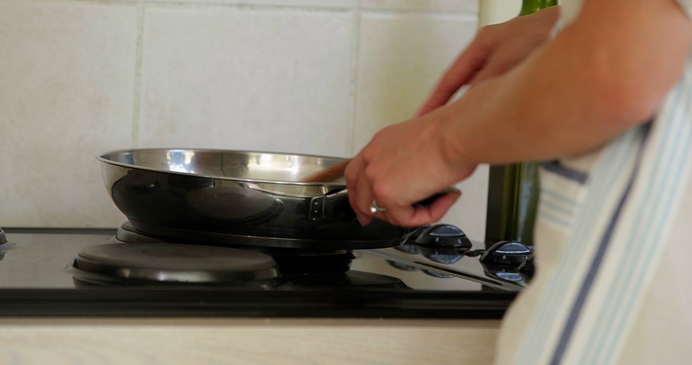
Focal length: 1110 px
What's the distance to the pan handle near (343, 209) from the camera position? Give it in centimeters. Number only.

93.6

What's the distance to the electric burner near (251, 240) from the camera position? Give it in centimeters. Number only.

94.8

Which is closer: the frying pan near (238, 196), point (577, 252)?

point (577, 252)

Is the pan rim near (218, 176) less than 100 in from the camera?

yes

